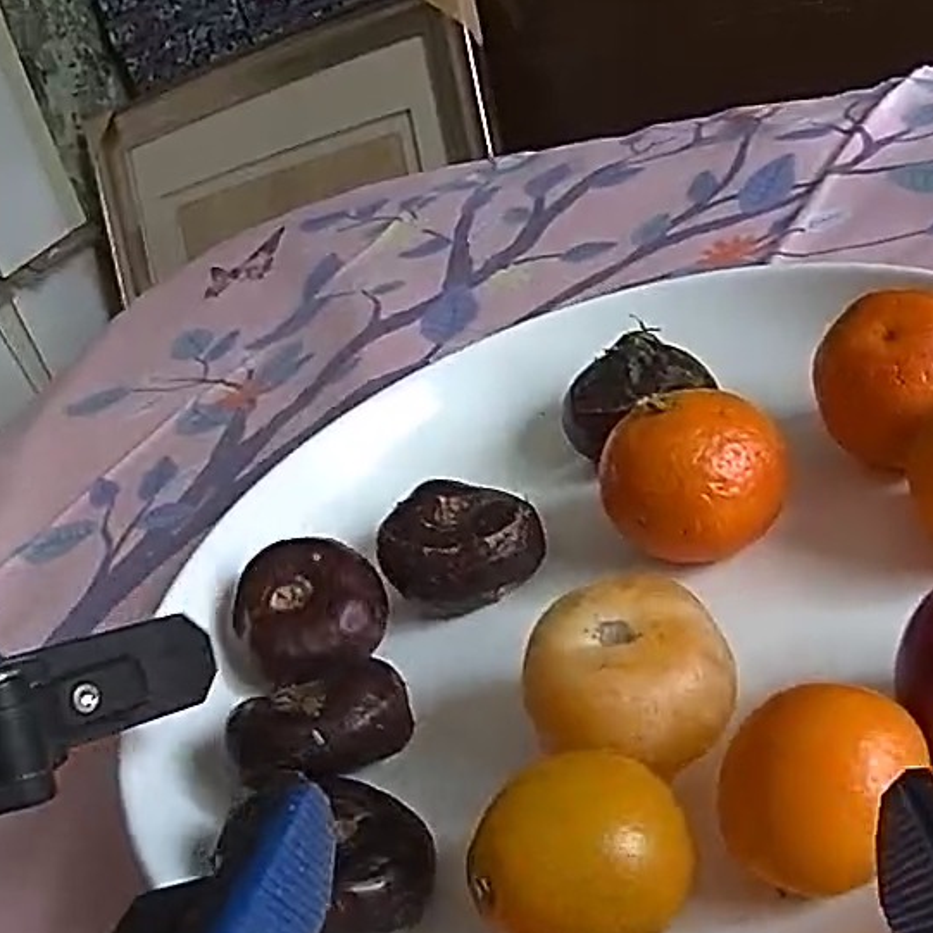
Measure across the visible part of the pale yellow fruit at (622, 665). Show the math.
Actual span ≈ 4.1 cm
Edges: (528, 644), (737, 692)
Span in pixels = √((737 - 528)² + (692 - 644)²) = 214 px
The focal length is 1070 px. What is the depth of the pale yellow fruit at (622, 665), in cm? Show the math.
Distance from the camera = focal length · actual span / span in pixels = 1070 · 4.1 / 214 = 20.5 cm
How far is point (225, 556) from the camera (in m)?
0.28
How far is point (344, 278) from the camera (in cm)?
53.2
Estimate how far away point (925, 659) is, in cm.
17.6
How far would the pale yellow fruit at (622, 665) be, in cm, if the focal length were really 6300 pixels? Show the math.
Distance from the camera = focal length · actual span / span in pixels = 6300 · 4.1 / 214 = 120.7 cm
